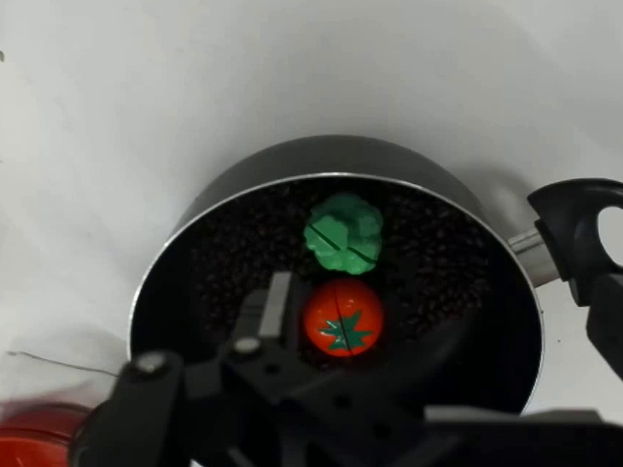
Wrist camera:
Prompt: Give a pixel on the green toy vegetable, and its distance along the optical axis in inches.
Response: (346, 232), 12.7 inches

Prompt: Which is the closer of the two, the black pot near (334, 155) or point (381, 334)? Reply in plain English.
Response: The black pot near (334, 155) is nearer the lens.

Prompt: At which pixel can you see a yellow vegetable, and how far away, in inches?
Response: I don't see a yellow vegetable.

Prompt: Give a pixel on a red toy tomato, and its distance along the optical axis in inches.
Response: (342, 316), 14.7 inches

